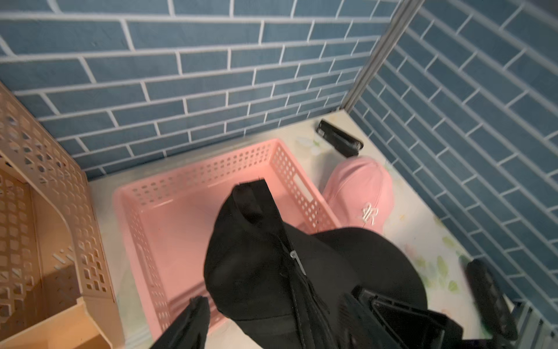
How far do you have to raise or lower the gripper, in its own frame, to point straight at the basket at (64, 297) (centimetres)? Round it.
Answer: down 19 centimetres
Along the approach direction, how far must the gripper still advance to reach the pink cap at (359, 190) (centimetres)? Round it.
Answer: around 32 centimetres
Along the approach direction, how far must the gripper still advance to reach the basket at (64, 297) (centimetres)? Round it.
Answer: around 14 centimetres
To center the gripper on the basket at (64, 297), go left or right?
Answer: left
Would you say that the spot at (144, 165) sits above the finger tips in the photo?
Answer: yes
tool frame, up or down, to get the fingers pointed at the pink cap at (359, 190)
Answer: down
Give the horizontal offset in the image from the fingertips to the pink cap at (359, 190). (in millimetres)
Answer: right 192 millimetres
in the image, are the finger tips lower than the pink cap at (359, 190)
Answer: yes
